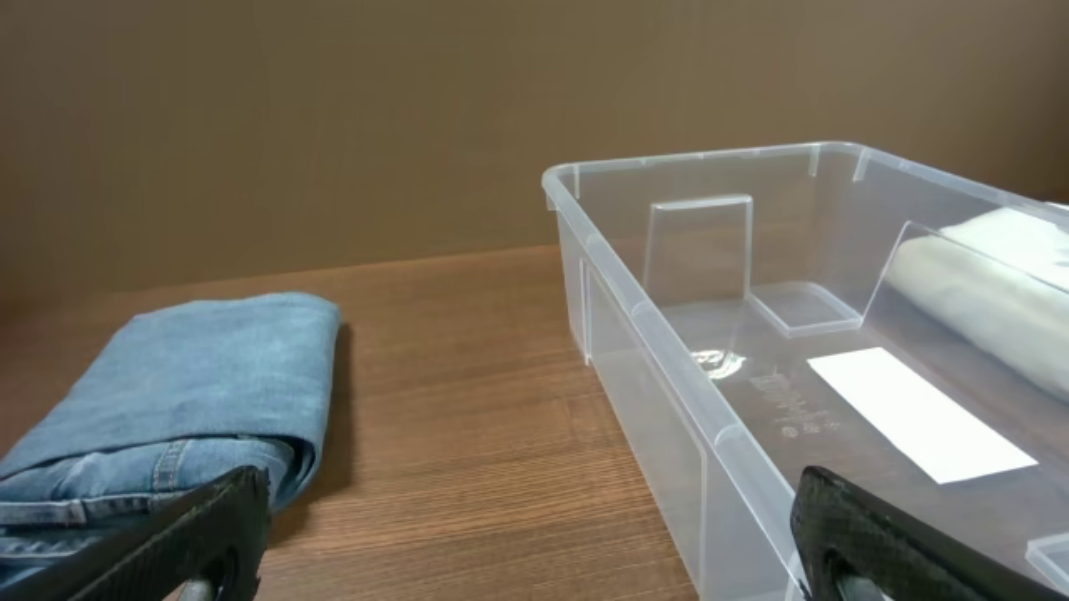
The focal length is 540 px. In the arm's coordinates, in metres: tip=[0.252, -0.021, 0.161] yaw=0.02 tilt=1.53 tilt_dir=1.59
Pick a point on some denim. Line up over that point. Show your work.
Denim: at (197, 399)
Where the gripper would land: below the image
Gap right in the image: about -0.214 m
Gap up in the image: about 0.196 m
Image right, in the arm's axes = (cos(yaw), sin(yaw)) = (cos(0.02), sin(0.02)) = (1.000, 0.020)
Image up, in the arm's axes = (-sin(yaw), cos(yaw)) = (-0.020, 1.000)
Move = gap right * image right + gap up * image up = -0.214 * (1.000, 0.020) + 0.196 * (-0.020, 1.000) = (-0.218, 0.192) m
Goal = tip + move = (0.252, -0.021) + (-0.218, 0.192) = (0.034, 0.171) m
Length of the move = sqrt((-0.218)^2 + 0.192^2) = 0.290 m
Lined up to begin with (within 0.02 m)? 0.290 >= 0.02, so no
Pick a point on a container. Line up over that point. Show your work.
Container: at (737, 249)
Where the gripper would land: below the image
Gap right in the image: about 0.171 m
Gap up in the image: about 0.371 m
Image right, in the arm's axes = (cos(yaw), sin(yaw)) = (cos(0.02), sin(0.02)) = (1.000, 0.020)
Image up, in the arm's axes = (-sin(yaw), cos(yaw)) = (-0.020, 1.000)
Move = gap right * image right + gap up * image up = 0.171 * (1.000, 0.020) + 0.371 * (-0.020, 1.000) = (0.164, 0.374) m
Goal = tip + move = (0.252, -0.021) + (0.164, 0.374) = (0.416, 0.353) m
Length of the move = sqrt(0.164^2 + 0.374^2) = 0.408 m
Lined up to begin with (within 0.02 m)? 0.408 >= 0.02, so no
